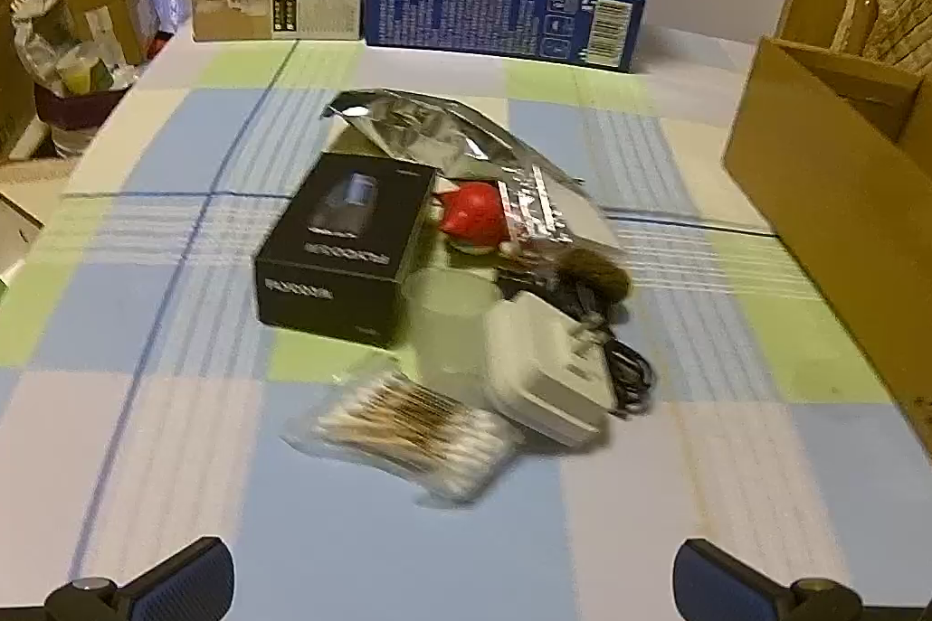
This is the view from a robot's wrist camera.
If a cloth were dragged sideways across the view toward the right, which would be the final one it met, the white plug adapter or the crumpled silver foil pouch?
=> the white plug adapter
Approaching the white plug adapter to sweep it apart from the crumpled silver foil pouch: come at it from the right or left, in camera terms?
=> left
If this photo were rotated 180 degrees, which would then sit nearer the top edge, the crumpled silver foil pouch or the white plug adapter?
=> the white plug adapter
